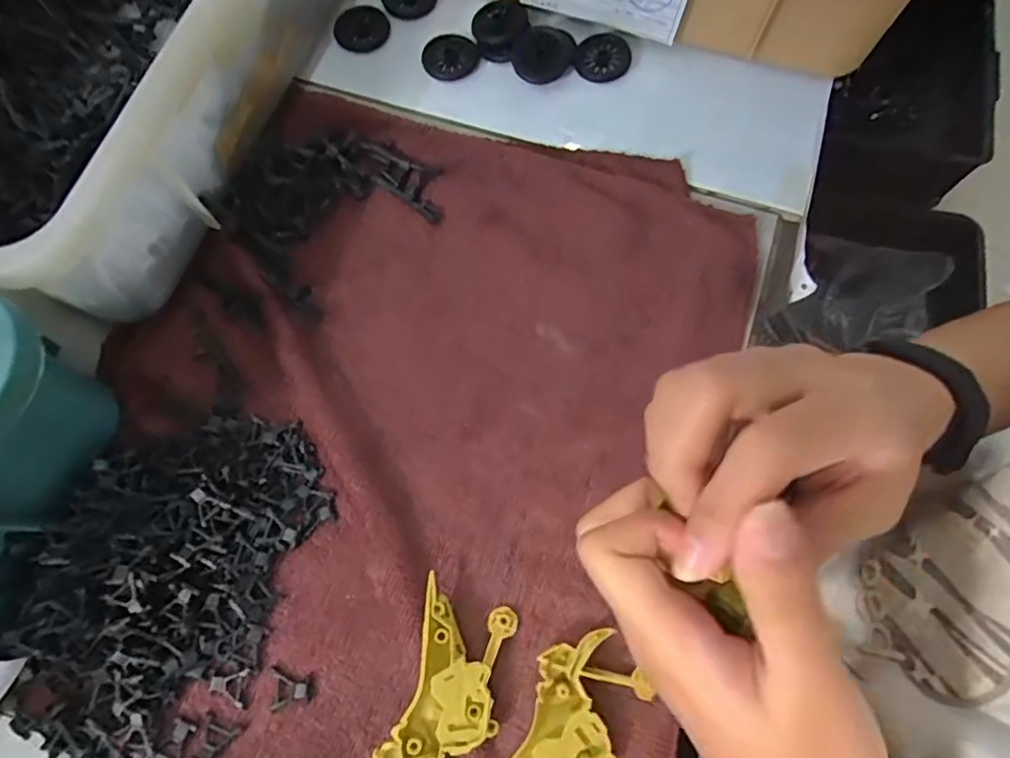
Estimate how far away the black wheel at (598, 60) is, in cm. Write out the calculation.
Edge pixels: (573, 58), (632, 58)
True size ~ 4.0 cm
Size in pixels = 632 - 573 = 59 px
Focal length ~ 590 px
Distance from the camera = focal length * true size / size in pixels = 590 * 4.0 / 59 = 40.0 cm
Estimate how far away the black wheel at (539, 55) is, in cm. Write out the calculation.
Edge pixels: (510, 53), (574, 53)
True size ~ 4.4 cm
Size in pixels = 574 - 510 = 64 px
Distance from the camera = focal length * true size / size in pixels = 590 * 4.4 / 64 = 40.6 cm
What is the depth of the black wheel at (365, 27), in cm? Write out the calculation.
Edge pixels: (333, 29), (390, 29)
True size ~ 4.1 cm
Size in pixels = 390 - 333 = 57 px
Distance from the camera = focal length * true size / size in pixels = 590 * 4.1 / 57 = 42.4 cm
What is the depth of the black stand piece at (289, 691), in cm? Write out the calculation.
Edge pixels: (274, 665), (274, 712)
True size ~ 2.3 cm
Size in pixels = 712 - 665 = 47 px
Distance from the camera = focal length * true size / size in pixels = 590 * 2.3 / 47 = 28.9 cm
